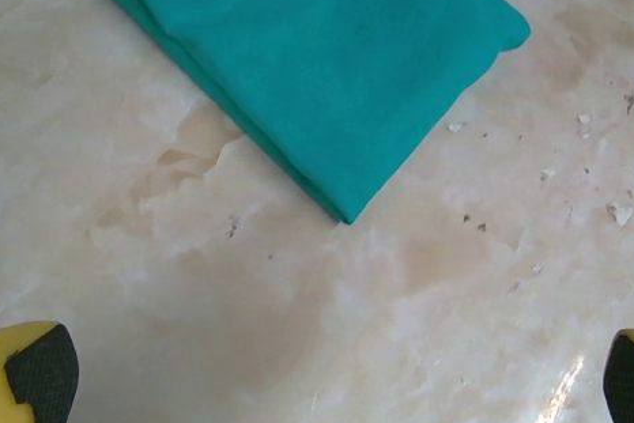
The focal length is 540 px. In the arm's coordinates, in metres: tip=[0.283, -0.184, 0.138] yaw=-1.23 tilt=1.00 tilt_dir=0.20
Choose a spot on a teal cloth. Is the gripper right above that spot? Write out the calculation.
Teal cloth: at (336, 52)
Going straight down, the gripper lands at: (265, 415)
Gap right in the picture ~ 0.023 m
Gap up in the picture ~ 0.167 m
Picture right, in the arm's axes = (cos(yaw), sin(yaw)) = (cos(-1.23), sin(-1.23)) = (0.334, -0.942)
Picture up, in the arm's axes = (-sin(yaw), cos(yaw)) = (0.942, 0.334)
Move = gap right * picture right + gap up * picture up = 0.023 * (0.334, -0.942) + 0.167 * (0.942, 0.334) = (0.165, 0.034) m
Goal = tip + move = (0.283, -0.184) + (0.165, 0.034) = (0.448, -0.150) m
Length of the move = sqrt(0.165**2 + 0.034**2) = 0.168 m
Lined up (within 0.02 m)? 0.168 >= 0.02, so no
